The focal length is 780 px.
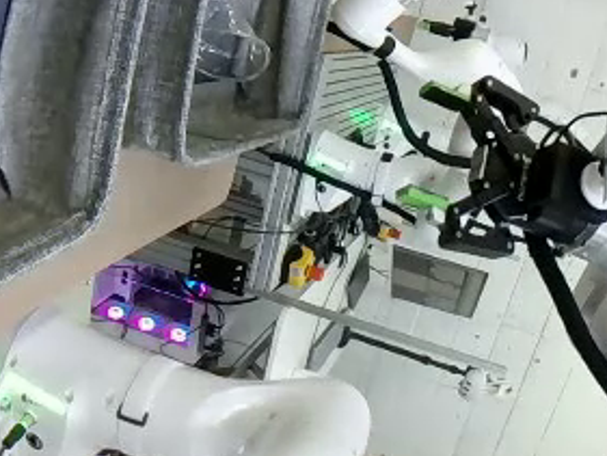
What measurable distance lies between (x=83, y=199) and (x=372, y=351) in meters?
3.573

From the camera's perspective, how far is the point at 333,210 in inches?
82.41

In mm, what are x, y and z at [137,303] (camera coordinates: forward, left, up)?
(2636, 570, -245)

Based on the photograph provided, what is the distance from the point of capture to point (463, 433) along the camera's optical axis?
3.947m

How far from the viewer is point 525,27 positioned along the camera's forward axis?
335.1cm

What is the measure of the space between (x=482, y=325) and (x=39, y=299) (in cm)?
334.0

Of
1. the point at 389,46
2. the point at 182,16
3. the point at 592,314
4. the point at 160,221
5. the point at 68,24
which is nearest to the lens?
the point at 68,24

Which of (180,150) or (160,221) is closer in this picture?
(180,150)

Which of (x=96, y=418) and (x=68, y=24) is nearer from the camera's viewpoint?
(x=68, y=24)

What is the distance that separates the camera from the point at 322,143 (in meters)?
1.932

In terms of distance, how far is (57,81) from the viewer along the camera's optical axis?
0.471 meters

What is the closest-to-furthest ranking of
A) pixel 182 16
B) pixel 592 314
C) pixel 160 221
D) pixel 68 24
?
pixel 68 24, pixel 182 16, pixel 592 314, pixel 160 221

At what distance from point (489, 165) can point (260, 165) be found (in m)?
1.269

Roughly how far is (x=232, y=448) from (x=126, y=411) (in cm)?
11.8

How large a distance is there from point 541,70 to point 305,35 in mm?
2835

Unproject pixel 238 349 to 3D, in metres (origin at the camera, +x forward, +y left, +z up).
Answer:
(2.378, 0.202, -0.364)

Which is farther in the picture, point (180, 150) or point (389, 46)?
point (389, 46)

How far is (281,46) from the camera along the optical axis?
799 mm

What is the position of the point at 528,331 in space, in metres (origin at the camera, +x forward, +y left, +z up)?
(3.655, -1.080, -0.491)

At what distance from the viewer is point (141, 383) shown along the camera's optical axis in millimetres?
798

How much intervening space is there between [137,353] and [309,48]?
0.369m

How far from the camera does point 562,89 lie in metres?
3.366

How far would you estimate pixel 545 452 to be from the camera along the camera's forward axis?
3821 mm
